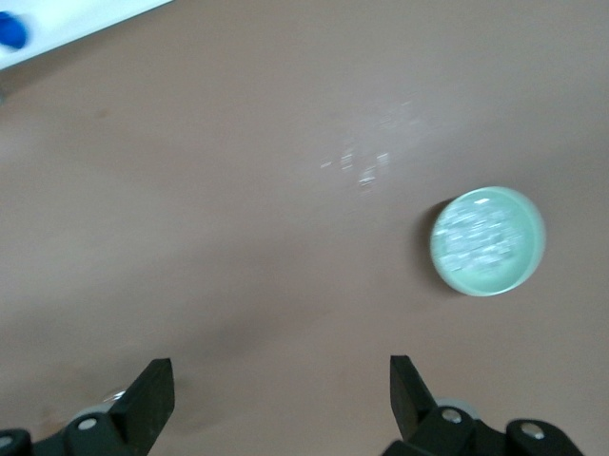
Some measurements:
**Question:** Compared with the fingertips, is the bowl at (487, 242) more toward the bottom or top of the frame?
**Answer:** top

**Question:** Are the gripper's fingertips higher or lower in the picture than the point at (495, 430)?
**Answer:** higher

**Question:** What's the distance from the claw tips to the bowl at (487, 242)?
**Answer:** 16.1 inches

